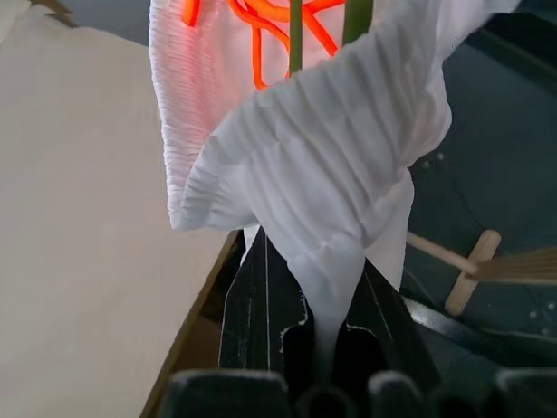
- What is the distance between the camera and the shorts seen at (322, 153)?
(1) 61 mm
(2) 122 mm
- (1) 61 mm
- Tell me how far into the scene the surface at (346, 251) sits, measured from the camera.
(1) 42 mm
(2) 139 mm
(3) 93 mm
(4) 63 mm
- (4) 63 mm
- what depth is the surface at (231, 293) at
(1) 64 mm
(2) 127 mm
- (1) 64 mm
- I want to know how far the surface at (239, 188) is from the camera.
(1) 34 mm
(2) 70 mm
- (2) 70 mm
